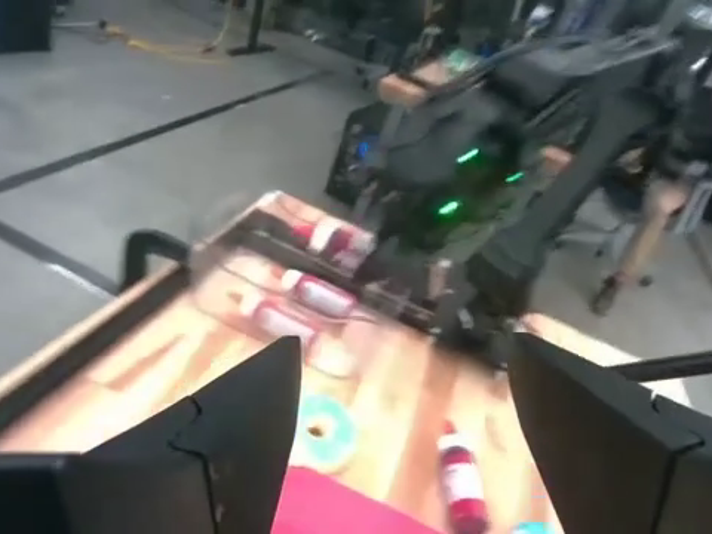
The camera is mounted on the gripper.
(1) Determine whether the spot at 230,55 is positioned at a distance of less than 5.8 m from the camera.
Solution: Yes
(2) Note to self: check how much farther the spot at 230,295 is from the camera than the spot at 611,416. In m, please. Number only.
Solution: 0.511
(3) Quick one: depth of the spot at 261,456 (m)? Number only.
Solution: 0.077
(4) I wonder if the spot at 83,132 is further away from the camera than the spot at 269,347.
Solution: Yes
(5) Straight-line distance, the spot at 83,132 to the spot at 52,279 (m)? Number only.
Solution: 1.216
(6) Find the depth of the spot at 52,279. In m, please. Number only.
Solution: 1.691
